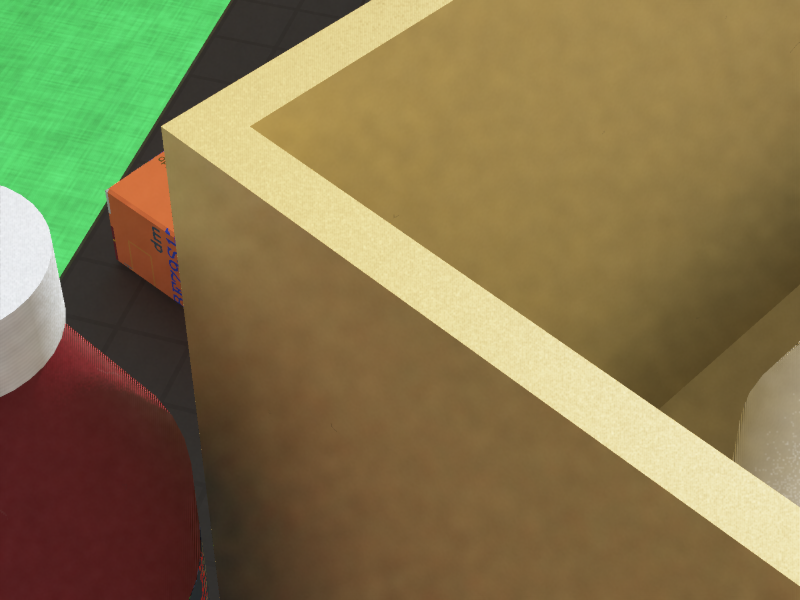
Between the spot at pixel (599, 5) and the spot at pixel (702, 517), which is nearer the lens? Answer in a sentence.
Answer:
The spot at pixel (702, 517) is closer to the camera.
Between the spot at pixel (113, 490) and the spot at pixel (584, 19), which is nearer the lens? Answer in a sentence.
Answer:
The spot at pixel (113, 490) is closer to the camera.
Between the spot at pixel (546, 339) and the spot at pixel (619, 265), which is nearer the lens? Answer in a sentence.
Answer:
The spot at pixel (546, 339) is closer to the camera.
